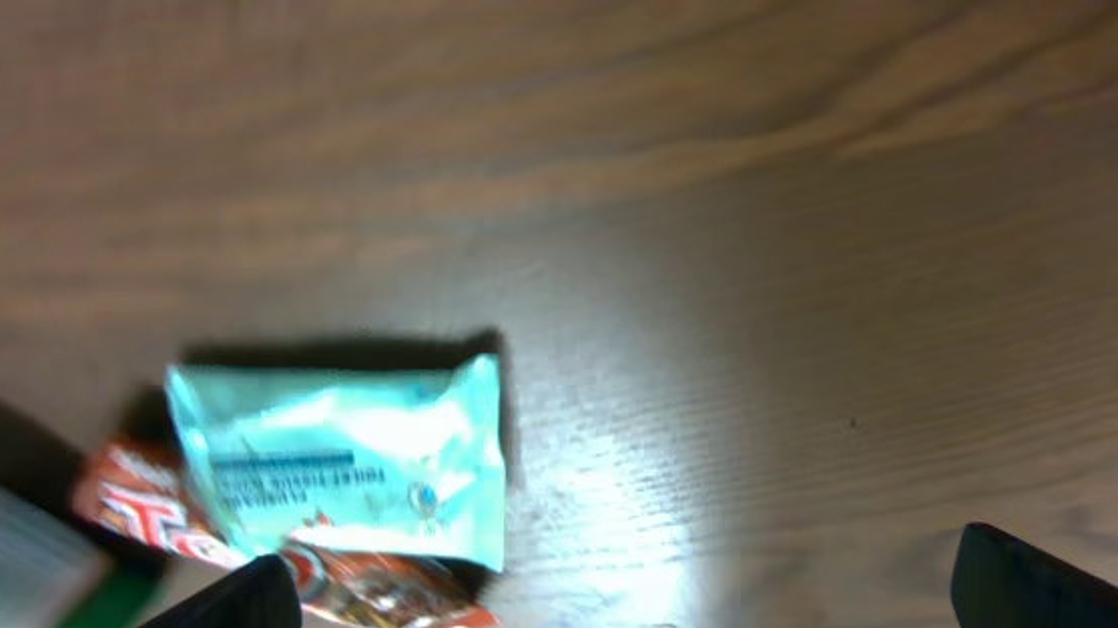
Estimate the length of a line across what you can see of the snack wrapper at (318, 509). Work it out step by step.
Real size ≈ 17.5 cm
Opposite edges: (89, 518), (503, 502)
Apparent size = √((503 − 89)² + (518 − 502)²) = 414 px
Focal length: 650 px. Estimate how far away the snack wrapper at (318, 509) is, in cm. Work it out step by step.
Depth = focal length × real size ÷ apparent size = 650 × 17.5 ÷ 414 = 27.5 cm
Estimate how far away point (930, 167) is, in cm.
24.1
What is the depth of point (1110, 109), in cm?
23.3
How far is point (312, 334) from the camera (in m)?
0.264
